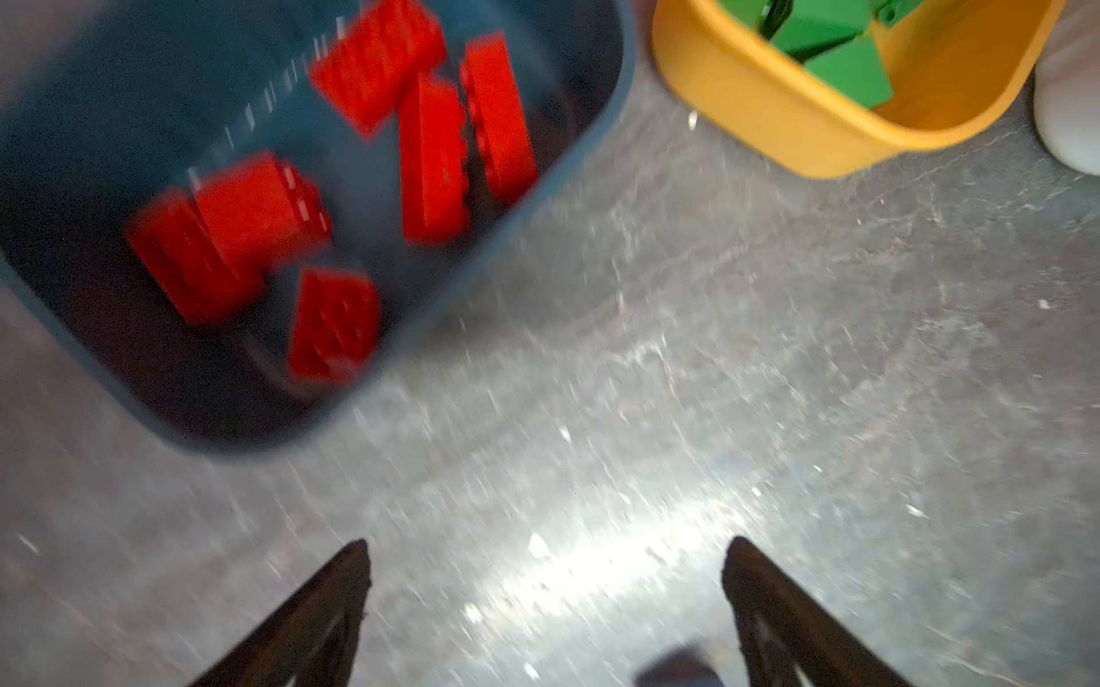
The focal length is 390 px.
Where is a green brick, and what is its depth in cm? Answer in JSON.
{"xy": [808, 27], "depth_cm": 19.4}
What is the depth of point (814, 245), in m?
0.224
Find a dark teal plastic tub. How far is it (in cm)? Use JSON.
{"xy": [181, 89], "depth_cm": 17.6}
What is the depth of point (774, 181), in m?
0.223
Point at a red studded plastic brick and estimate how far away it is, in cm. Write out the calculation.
Position in the image: (506, 149)
Endpoints: (474, 125), (523, 113)
Size in the image = √((523 - 474)² + (125 - 113)²) = 50 px
Physical size ≈ 2.4 cm
Depth = focal length · physical size / size in the image = 390 · 2.4 / 50 = 18.7 cm
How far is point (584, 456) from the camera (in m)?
0.215
